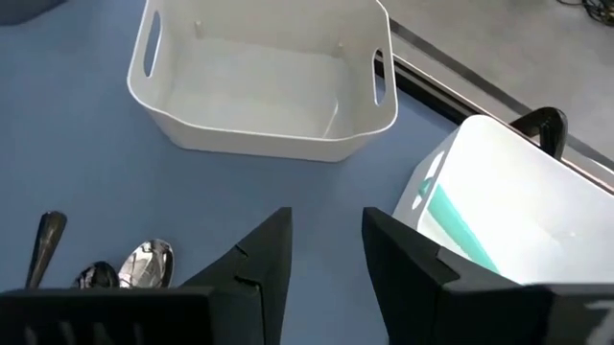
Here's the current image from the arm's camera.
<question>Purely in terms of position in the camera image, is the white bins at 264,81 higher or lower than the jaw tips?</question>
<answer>higher</answer>
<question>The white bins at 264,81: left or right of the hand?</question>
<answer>left</answer>
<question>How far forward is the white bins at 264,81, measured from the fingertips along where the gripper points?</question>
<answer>0.233 m</answer>
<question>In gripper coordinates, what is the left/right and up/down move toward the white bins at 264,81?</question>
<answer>left: 0.055 m, then up: 0.029 m</answer>
